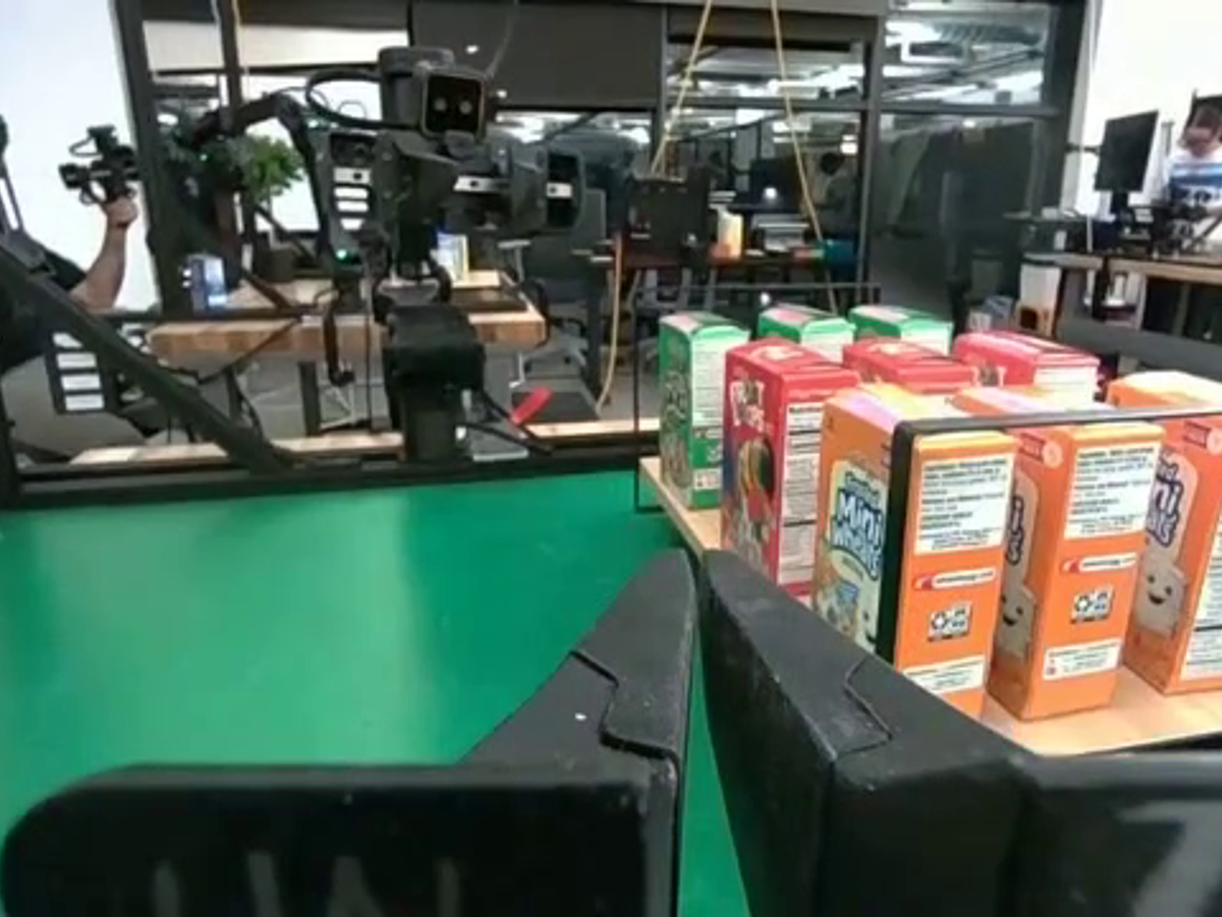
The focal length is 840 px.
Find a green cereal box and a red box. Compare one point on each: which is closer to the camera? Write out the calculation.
Green cereal box: at (701, 334), depth ≈ 53.3 cm
Red box: at (785, 380), depth ≈ 40.5 cm
Compare the depths: 40.5 < 53.3
Answer: red box
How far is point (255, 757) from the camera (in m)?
0.368
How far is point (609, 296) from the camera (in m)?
4.861
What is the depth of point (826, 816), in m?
0.059
